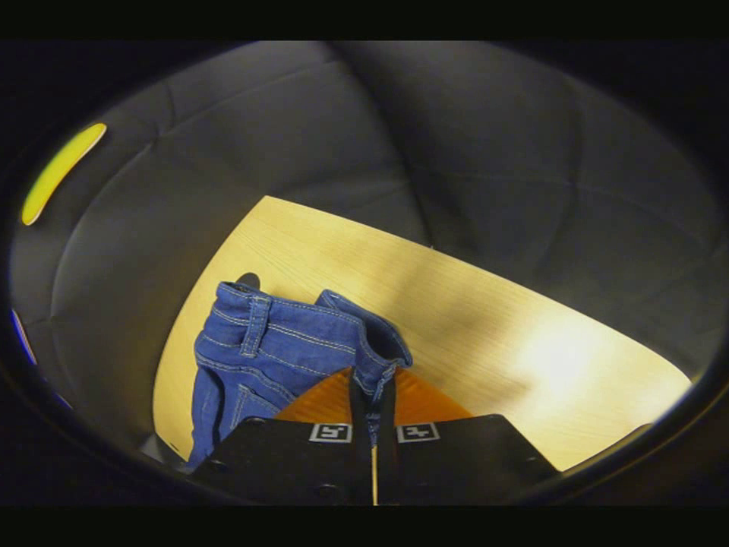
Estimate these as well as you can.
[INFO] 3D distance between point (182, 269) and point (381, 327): 288 mm
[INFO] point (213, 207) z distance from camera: 257 mm
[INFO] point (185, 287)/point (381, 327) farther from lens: point (185, 287)
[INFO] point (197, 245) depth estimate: 268 mm
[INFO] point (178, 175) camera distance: 188 mm
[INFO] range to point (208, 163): 212 mm
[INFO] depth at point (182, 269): 264 mm
